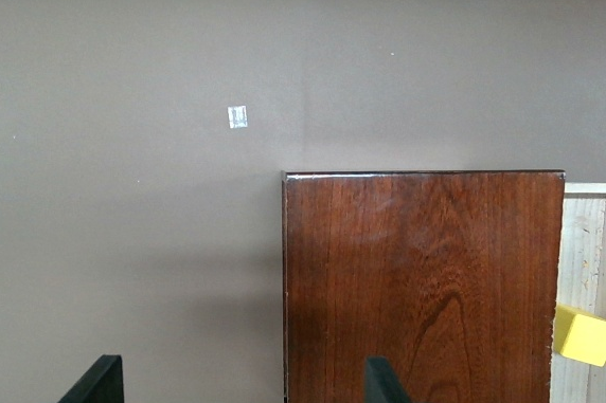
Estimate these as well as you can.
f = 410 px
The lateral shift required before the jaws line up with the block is 34.1 cm to the right.
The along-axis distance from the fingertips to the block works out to 26.1 cm.
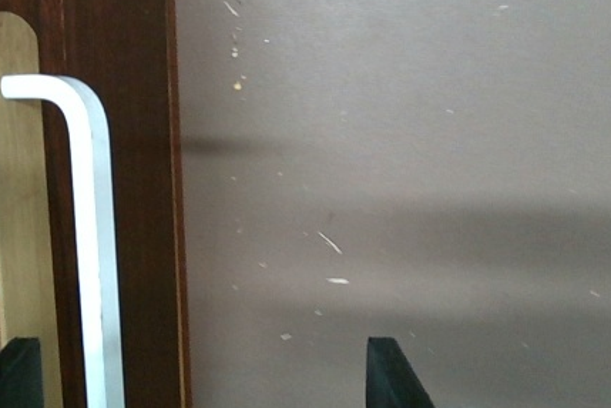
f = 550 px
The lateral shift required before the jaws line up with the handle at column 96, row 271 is 3.5 cm to the left.
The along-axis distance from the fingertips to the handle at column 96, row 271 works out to 1.4 cm.
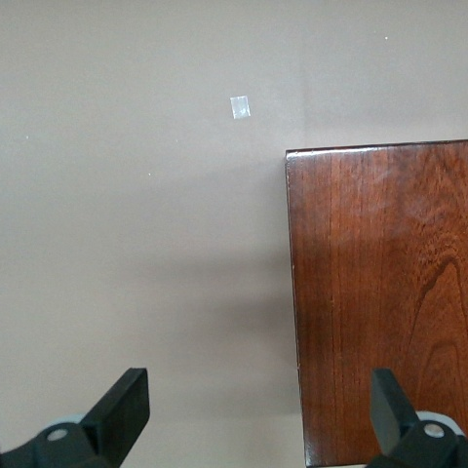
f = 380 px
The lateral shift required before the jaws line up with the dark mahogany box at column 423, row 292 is 15.0 cm to the right.
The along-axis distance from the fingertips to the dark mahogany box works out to 21.5 cm.
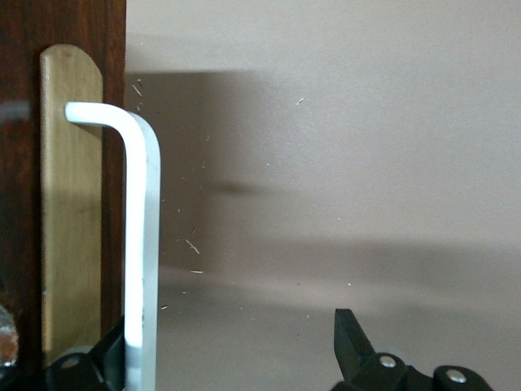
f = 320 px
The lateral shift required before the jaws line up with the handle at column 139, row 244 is 3.2 cm to the left.
